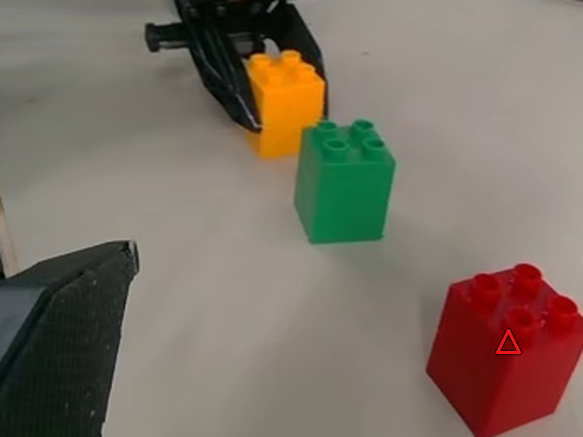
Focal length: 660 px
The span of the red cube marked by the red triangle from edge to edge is 4.9 cm.
